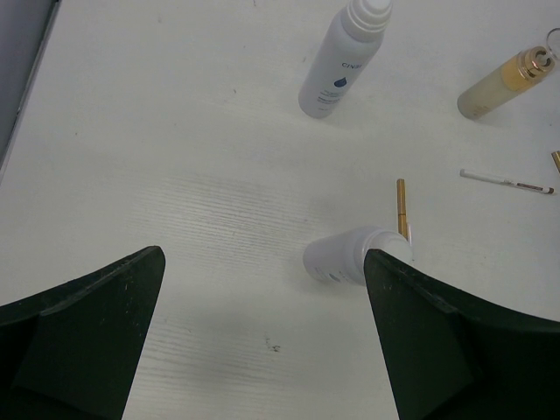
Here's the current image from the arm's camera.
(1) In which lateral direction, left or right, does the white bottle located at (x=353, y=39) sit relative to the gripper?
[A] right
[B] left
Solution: A
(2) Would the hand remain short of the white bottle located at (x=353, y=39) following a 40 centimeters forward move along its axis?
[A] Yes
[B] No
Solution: B
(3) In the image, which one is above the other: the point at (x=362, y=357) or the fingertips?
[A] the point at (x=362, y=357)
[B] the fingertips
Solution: B
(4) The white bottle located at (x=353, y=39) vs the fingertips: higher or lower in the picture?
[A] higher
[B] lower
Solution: A
